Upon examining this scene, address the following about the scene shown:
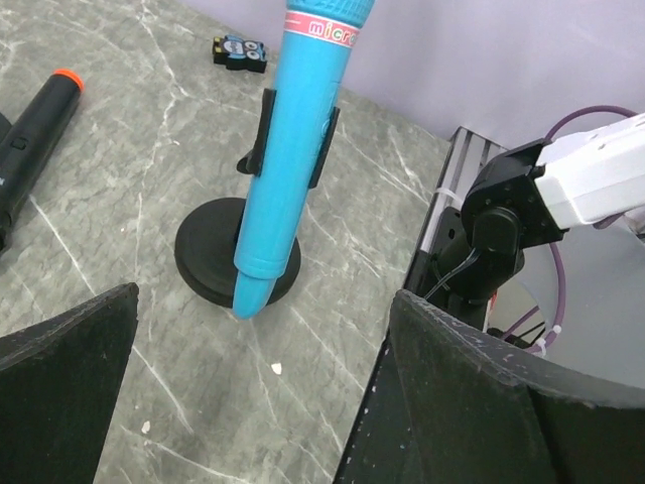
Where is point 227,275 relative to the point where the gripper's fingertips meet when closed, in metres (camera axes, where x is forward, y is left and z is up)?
(0.217, 0.061, -0.010)

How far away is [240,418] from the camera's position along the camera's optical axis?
314 millimetres

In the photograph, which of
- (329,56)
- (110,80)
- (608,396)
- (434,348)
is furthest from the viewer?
(110,80)

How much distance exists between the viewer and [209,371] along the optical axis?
1.067 feet

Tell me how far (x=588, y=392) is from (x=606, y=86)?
0.62m

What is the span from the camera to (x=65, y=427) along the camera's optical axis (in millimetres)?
94

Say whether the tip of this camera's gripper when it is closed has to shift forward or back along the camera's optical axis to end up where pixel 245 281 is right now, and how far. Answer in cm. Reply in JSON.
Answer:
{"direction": "forward", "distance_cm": 11.1}

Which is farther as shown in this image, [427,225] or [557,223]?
[427,225]

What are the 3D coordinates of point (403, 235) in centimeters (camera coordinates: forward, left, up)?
(48.9, -8.8, 0.7)

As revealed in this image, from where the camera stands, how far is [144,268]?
35.7cm

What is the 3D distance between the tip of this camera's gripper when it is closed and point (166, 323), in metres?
0.22

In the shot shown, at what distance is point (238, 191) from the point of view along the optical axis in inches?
17.54

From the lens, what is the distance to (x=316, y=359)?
36.3 centimetres

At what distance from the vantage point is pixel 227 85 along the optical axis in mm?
547

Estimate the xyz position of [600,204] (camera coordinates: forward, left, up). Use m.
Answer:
(0.324, -0.194, 0.026)

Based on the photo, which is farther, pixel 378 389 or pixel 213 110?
pixel 213 110

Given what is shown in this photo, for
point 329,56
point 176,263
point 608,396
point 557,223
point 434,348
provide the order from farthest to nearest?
point 176,263, point 557,223, point 329,56, point 434,348, point 608,396

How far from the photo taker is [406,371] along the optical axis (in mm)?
131

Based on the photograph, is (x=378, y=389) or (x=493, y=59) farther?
(x=493, y=59)

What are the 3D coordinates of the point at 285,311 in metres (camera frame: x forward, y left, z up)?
(0.381, 0.033, -0.061)

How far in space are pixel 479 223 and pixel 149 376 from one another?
284mm

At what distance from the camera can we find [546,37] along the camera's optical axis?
552 millimetres

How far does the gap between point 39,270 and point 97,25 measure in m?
0.37

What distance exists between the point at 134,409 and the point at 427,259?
0.32 meters

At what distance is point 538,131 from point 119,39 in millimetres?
576

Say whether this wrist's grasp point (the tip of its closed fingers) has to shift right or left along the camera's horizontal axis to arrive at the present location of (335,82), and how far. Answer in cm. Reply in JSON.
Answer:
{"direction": "right", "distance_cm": 2.7}

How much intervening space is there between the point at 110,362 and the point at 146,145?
0.37m
